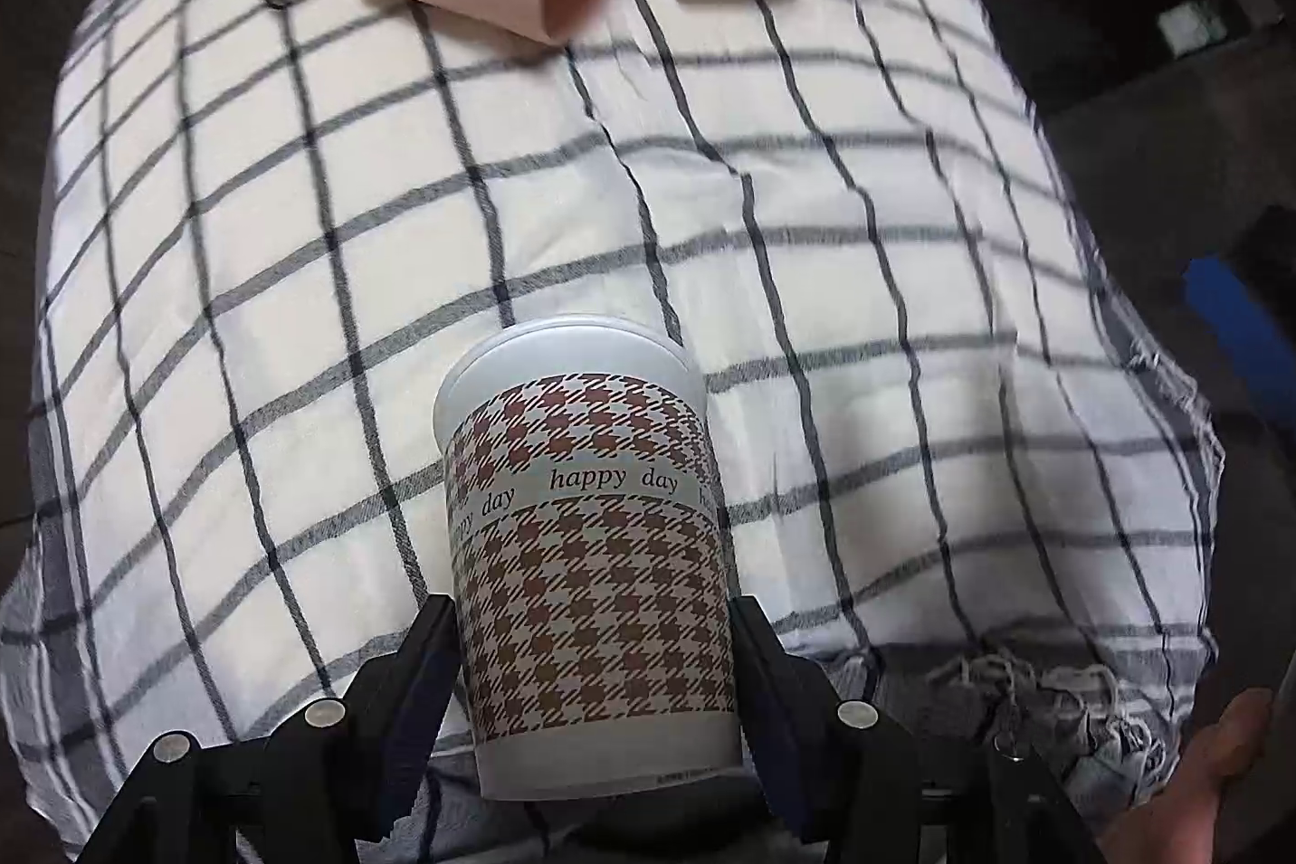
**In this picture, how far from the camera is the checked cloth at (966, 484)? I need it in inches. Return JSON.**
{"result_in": 8.6}

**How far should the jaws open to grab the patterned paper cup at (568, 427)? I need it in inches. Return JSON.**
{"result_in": 2.0}

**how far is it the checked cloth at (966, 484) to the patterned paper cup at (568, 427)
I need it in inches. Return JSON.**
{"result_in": 8.4}

